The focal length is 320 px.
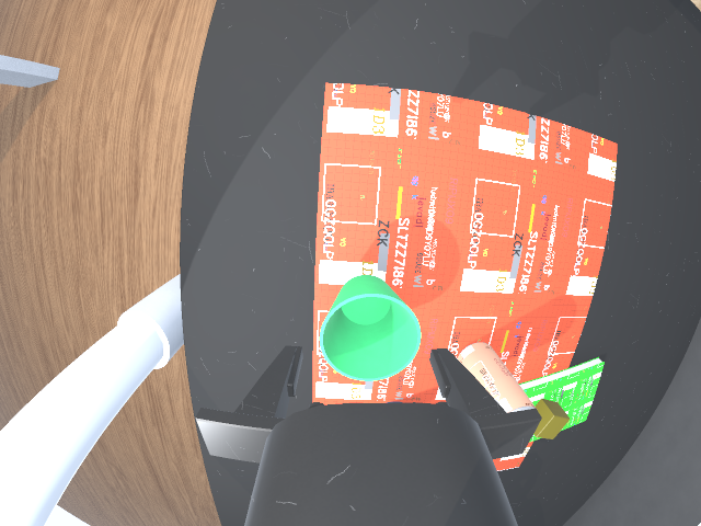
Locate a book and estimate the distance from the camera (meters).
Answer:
(567, 390), 0.379 meters

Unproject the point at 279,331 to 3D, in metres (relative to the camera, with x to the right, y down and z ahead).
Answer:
(-0.083, 0.081, 0.361)

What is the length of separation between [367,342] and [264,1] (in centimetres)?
39.3

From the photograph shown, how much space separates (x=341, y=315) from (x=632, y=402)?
650 millimetres

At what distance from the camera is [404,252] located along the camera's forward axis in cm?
33.4

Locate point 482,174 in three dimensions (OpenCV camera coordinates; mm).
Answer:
(142, -95, 310)

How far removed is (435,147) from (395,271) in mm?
139

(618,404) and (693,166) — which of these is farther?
(618,404)

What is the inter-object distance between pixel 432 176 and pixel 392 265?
4.07 inches

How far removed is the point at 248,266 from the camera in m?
0.338

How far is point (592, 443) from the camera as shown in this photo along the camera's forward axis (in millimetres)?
450

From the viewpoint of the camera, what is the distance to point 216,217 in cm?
32.2

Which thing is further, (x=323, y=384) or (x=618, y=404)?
(x=618, y=404)

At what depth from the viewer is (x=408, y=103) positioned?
0.952ft

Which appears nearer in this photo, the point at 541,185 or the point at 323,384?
the point at 541,185

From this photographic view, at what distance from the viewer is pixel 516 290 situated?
34.8 cm

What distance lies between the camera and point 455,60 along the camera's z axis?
27.6cm

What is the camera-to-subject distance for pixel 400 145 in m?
0.303

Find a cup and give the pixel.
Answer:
(369, 331)

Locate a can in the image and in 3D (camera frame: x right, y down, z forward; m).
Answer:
[494, 377], at (0.151, 0.120, 0.293)

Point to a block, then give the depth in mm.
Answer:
(550, 419), 342 mm
